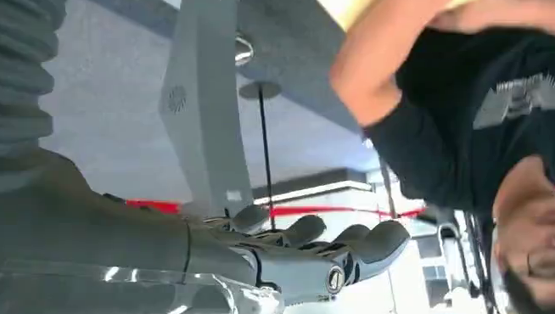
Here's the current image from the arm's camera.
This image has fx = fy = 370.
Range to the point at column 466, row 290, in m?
Roughly 1.59 metres from the viewpoint.
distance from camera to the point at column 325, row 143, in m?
The point at column 325, row 143 sits about 3.90 metres away.
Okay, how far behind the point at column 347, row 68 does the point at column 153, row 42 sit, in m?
I'd say 1.27 metres.
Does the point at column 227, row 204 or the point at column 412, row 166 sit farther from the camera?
That's the point at column 227, row 204.
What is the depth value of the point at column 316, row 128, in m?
Its depth is about 3.35 metres.
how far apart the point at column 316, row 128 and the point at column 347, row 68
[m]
Just about 2.84 metres.
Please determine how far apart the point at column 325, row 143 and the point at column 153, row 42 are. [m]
~2.42 metres
